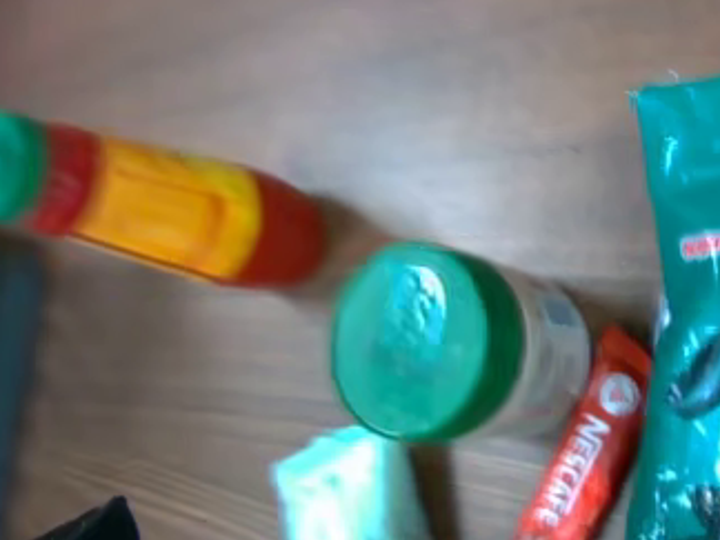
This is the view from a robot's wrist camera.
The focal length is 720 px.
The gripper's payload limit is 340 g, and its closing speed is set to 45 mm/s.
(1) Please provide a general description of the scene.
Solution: Several packaged goods rest on a brown surface with a wood-grain appearance. A red and yellow bottle lies at the upper left, a jar is near the centre, and a red Nescafe sachet and a teal packet are at the right. A pale mint-coloured item appears at the bottom, and parts of the image are blurred.
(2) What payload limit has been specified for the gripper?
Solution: 340 g
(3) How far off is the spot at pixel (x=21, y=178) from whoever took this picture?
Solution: About 284 mm.
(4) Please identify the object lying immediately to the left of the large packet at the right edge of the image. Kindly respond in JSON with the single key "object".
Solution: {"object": "red Nescafe sachet"}
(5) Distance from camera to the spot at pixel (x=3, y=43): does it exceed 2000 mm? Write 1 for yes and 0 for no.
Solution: 0
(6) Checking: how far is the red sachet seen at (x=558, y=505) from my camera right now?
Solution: About 263 mm.
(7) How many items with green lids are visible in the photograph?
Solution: Two items with green lids are visible.
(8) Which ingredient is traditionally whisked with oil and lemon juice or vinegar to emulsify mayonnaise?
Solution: Egg yolk
